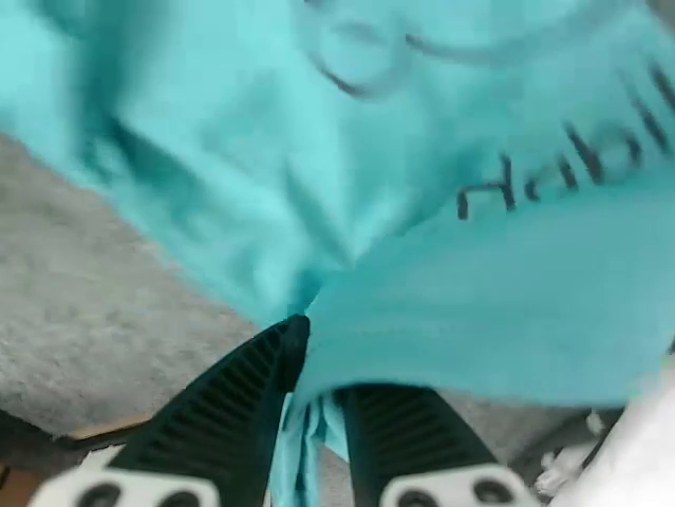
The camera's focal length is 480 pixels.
point (x=182, y=480) camera depth ... 7cm
point (x=134, y=231) distance from viewpoint ... 18cm
range to point (x=268, y=393) ... 10cm
Distance (point (x=409, y=96), point (x=211, y=395)) ... 9cm
